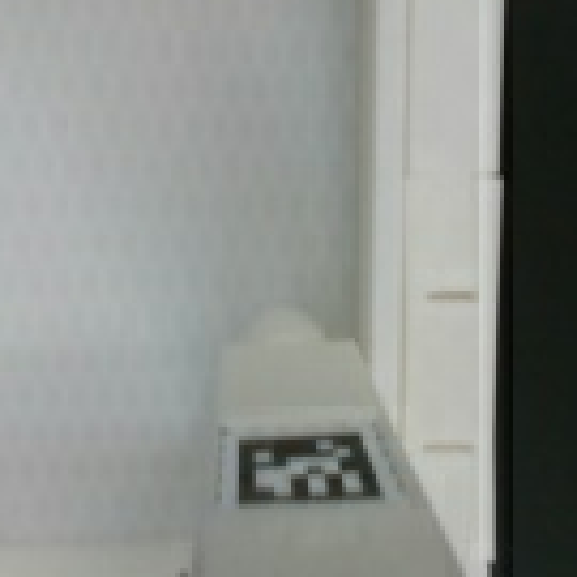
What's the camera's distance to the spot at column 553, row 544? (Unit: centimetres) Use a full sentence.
Measured from the camera, the spot at column 553, row 544 is 18.8 cm away.
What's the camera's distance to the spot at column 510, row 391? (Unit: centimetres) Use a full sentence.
Measured from the camera, the spot at column 510, row 391 is 18.4 cm away.
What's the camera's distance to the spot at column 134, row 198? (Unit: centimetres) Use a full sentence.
Measured from the camera, the spot at column 134, row 198 is 17.3 cm away.
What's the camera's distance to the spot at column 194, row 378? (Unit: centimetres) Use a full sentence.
Measured from the camera, the spot at column 194, row 378 is 17.7 cm away.
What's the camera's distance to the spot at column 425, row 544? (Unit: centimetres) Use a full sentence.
Measured from the camera, the spot at column 425, row 544 is 7.8 cm away.
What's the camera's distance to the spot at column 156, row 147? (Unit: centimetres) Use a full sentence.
Measured from the camera, the spot at column 156, row 147 is 17.2 cm away.
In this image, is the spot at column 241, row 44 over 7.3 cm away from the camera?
Yes
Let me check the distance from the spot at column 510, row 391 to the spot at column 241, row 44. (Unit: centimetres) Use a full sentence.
The distance from the spot at column 510, row 391 to the spot at column 241, row 44 is 8.9 cm.
